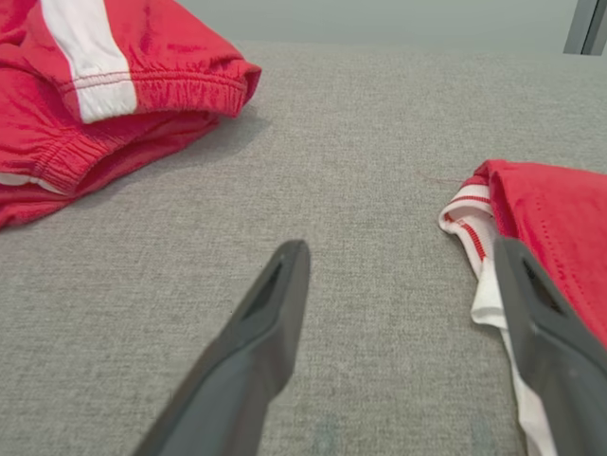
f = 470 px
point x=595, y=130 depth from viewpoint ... 10 in.
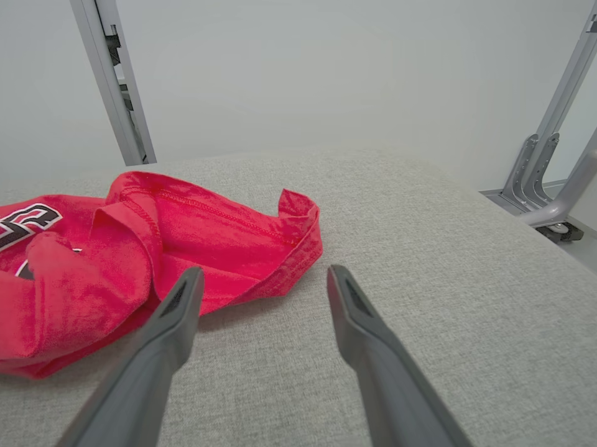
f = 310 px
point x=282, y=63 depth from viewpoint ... 23 in.
